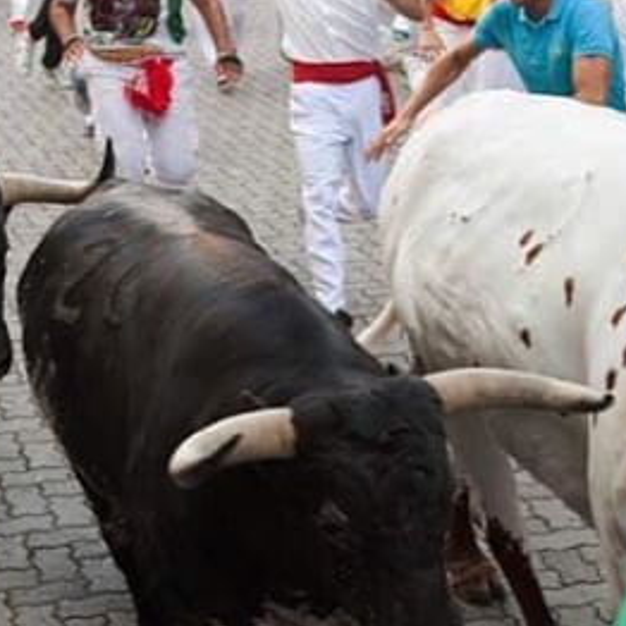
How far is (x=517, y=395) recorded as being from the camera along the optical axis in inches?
164

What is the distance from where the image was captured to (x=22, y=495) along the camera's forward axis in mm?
6844

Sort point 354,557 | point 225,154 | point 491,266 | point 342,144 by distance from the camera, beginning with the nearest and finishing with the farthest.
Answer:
point 354,557, point 491,266, point 342,144, point 225,154

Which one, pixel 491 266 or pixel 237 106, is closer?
pixel 491 266

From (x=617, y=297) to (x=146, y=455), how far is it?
1202mm

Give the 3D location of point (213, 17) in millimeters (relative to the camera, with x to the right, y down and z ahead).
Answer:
(-474, -1406, 8982)

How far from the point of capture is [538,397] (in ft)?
13.6

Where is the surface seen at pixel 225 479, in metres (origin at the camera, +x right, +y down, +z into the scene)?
(-0.19, 0.37, 4.14)

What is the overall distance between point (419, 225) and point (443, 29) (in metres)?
4.43

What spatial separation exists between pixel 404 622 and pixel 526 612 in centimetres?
149

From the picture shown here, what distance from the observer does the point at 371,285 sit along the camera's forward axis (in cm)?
922

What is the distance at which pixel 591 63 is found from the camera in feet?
21.9

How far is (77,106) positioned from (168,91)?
5207 millimetres

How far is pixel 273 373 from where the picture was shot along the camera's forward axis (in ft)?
14.1

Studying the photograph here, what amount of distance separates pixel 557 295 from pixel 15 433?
3319mm

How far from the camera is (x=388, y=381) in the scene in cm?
401

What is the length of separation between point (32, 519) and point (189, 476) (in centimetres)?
294

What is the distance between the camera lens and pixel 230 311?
460cm

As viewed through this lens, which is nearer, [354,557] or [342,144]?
[354,557]

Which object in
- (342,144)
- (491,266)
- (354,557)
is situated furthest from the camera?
(342,144)

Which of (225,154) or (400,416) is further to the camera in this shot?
(225,154)

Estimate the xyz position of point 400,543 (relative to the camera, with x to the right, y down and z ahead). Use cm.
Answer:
(18, 47, 378)

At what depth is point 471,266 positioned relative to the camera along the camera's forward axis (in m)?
5.24
